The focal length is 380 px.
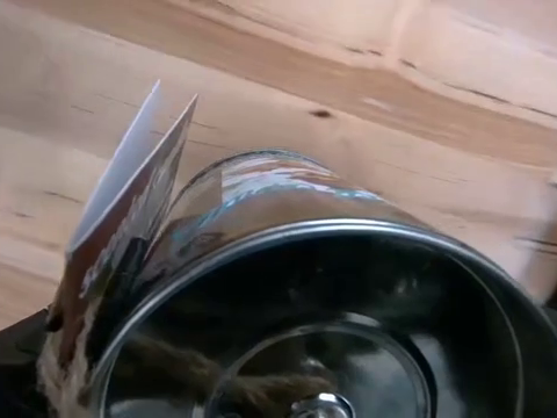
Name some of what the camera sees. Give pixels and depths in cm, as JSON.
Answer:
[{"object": "metal tin", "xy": [339, 303], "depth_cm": 8.8}]

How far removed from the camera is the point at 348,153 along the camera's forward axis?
6.09 inches

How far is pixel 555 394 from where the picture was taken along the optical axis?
6.5 cm

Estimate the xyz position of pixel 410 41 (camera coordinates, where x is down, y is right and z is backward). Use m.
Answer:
(-0.064, 0.050, -0.145)

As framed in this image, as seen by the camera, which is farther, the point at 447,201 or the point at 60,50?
the point at 447,201

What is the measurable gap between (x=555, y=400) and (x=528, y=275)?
13.7 cm

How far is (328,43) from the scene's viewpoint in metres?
0.144

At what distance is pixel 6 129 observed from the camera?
14.0 cm

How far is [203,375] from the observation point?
0.293 ft

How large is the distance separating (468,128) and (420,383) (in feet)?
0.350

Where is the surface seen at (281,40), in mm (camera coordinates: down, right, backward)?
(-64, 1, -142)

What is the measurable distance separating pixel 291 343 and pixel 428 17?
0.411 ft

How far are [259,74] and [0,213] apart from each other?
0.121 metres

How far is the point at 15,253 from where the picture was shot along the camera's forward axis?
6.01 inches

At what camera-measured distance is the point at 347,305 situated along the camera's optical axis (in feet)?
0.291

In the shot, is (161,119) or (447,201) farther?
(447,201)

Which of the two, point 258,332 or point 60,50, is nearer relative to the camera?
point 258,332

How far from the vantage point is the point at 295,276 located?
0.273 feet
